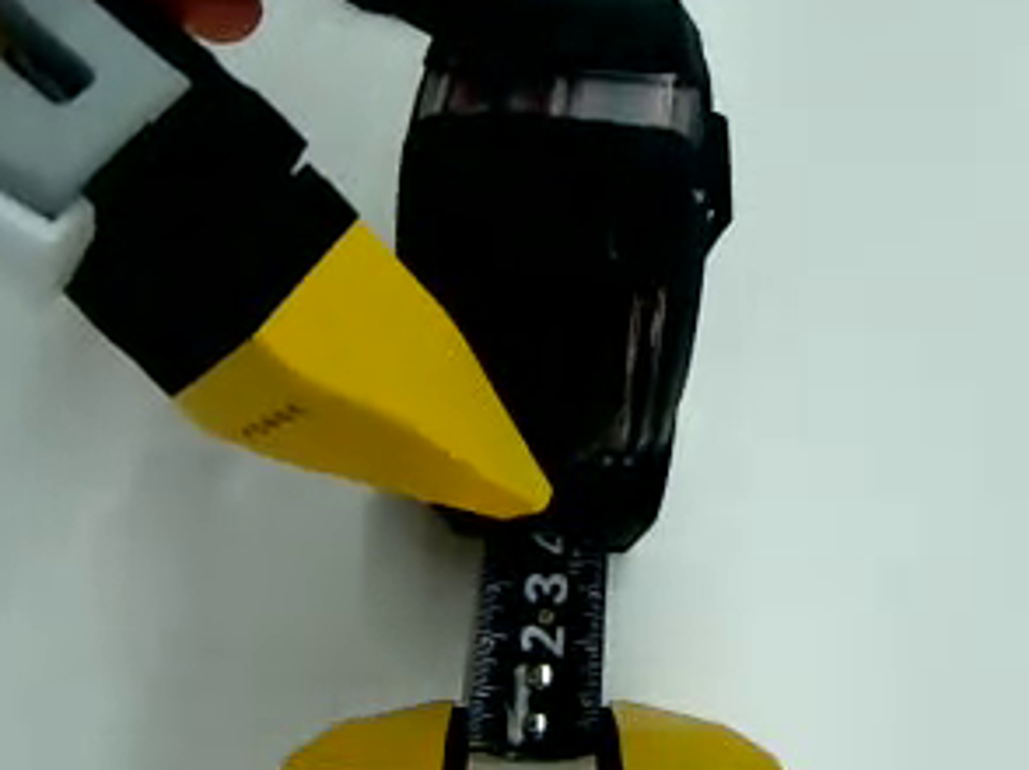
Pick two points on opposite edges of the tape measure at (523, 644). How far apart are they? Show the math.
Real span ≈ 2.2 cm
Endpoints: (475, 643), (601, 646)
Apparent span = √((601 − 475)² + (646 − 643)²) = 126 px
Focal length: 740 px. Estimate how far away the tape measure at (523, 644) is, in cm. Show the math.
Depth = focal length × real span ÷ apparent span = 740 × 2.2 ÷ 126 = 12.9 cm
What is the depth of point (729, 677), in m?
0.13
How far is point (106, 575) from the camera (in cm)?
14.7
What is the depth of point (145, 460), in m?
0.16
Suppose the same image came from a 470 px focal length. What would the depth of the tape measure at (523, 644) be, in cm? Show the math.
Depth = focal length × real span ÷ apparent span = 470 × 2.2 ÷ 126 = 8.2 cm
